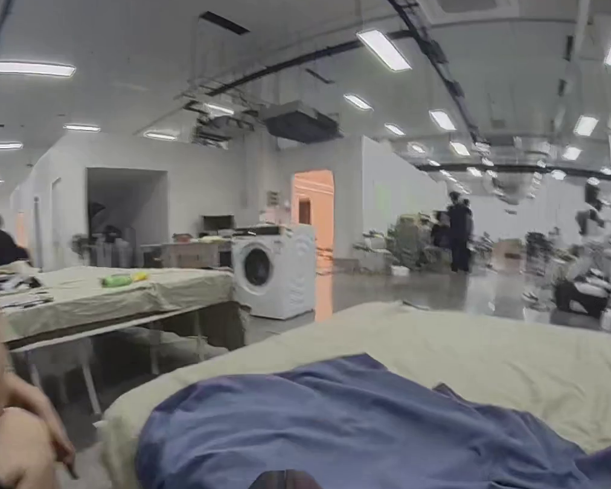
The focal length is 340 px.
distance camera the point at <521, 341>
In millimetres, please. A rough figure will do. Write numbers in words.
eight hundred thirty millimetres
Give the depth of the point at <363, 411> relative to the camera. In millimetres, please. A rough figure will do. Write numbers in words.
four hundred fifty-four millimetres
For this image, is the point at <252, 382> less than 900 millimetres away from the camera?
yes
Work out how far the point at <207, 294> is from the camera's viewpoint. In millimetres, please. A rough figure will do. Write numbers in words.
one thousand six hundred two millimetres
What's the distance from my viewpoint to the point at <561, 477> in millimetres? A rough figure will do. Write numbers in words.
two hundred fifty-eight millimetres
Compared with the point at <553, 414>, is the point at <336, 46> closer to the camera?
no
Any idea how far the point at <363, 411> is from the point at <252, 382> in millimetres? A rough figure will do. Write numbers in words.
one hundred eighty-eight millimetres
